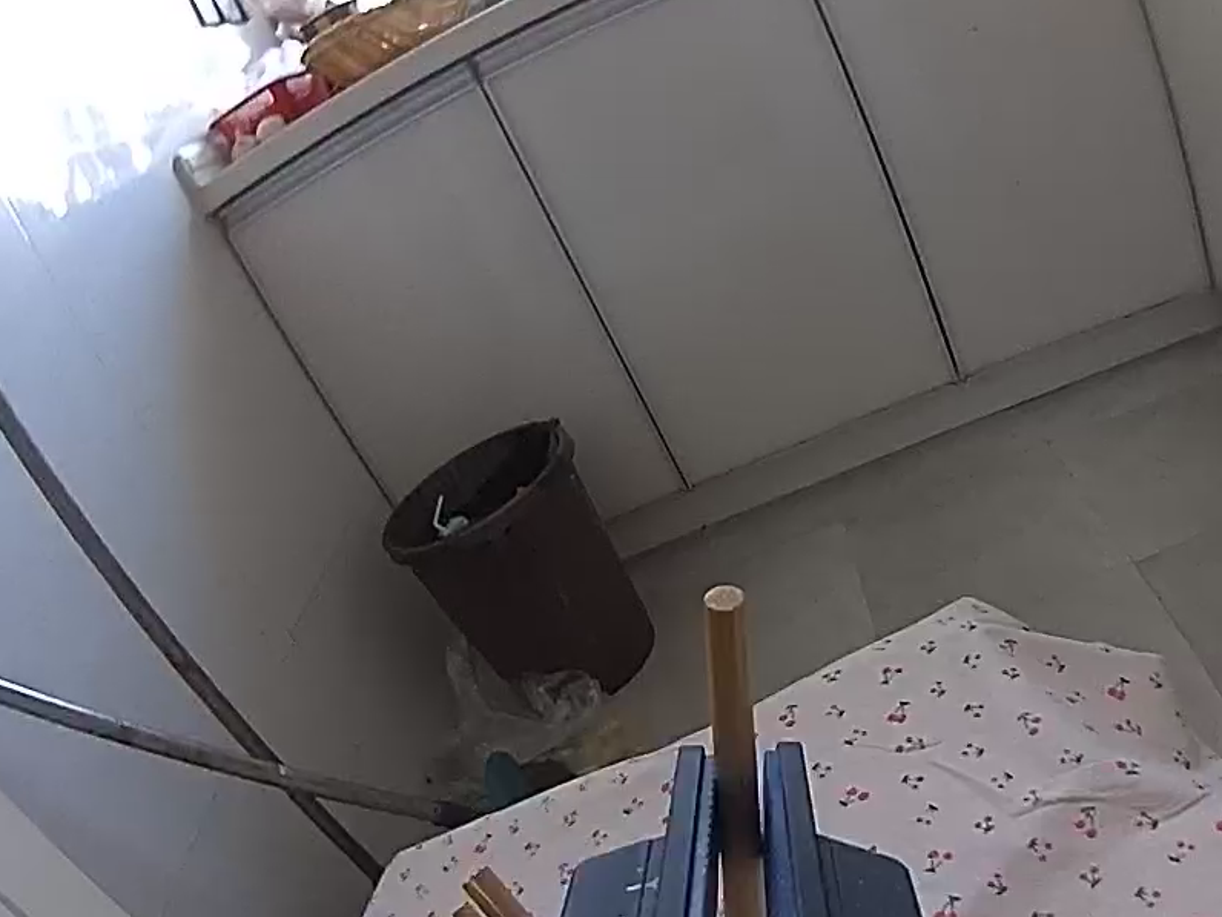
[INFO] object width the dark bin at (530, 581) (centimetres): 21.3
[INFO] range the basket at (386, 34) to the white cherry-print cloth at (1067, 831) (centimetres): 116.8
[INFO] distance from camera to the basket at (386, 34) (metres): 1.027
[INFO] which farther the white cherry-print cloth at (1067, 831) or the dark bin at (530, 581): dark bin
